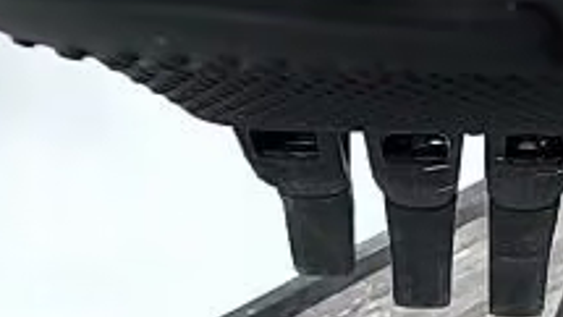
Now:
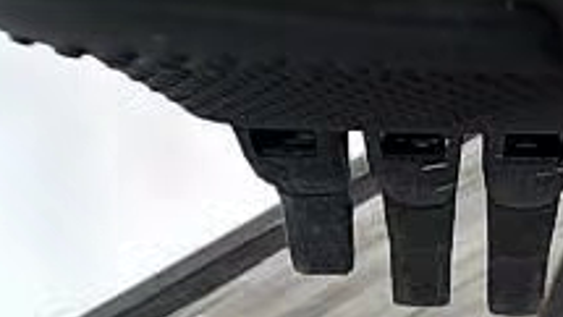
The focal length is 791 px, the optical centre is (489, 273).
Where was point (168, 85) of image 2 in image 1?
on the gripper
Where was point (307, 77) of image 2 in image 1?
on the gripper
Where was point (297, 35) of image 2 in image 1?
on the gripper
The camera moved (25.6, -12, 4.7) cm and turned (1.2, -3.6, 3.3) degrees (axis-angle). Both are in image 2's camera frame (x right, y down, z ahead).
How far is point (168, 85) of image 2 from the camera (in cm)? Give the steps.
Same point in image 1: it moves with the camera, so can't triangulate
Estimated depth ~ 7.2 cm
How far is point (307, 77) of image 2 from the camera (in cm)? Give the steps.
Same point in image 1: it moves with the camera, so can't triangulate
Estimated depth ~ 6.6 cm
